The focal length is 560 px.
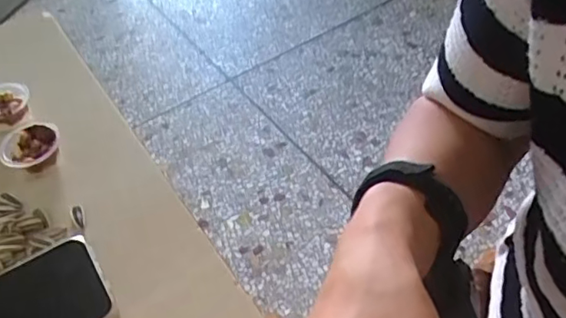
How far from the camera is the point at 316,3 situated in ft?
6.014

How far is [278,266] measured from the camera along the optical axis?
113.0 cm

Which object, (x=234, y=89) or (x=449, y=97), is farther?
(x=234, y=89)

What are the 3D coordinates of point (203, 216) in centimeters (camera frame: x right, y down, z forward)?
(-17.3, 12.7, 121.9)

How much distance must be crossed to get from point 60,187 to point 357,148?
3.221 feet

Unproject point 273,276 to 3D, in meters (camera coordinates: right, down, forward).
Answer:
(-0.020, 0.234, 1.116)

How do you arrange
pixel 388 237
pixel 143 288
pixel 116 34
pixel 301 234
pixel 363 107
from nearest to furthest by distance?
pixel 388 237
pixel 143 288
pixel 301 234
pixel 363 107
pixel 116 34

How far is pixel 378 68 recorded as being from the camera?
1.544 meters

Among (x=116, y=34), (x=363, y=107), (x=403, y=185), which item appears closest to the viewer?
(x=403, y=185)

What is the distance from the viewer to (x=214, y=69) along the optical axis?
5.089 ft

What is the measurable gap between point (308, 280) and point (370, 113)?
1.657 ft

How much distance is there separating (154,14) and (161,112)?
18.48 inches

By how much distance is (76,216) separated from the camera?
393 mm

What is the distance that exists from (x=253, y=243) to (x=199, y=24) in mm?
848

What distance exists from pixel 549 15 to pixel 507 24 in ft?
0.124

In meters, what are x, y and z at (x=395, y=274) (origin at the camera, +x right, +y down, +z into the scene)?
(0.046, 0.047, 0.226)

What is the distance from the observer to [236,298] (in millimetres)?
348

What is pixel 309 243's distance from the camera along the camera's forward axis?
115.9cm

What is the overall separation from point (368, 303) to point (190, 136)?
46.95 inches

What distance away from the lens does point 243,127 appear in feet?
4.578

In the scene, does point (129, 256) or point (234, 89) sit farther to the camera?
point (234, 89)

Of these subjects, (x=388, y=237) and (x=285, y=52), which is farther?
(x=285, y=52)

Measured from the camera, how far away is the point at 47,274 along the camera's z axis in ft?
1.184
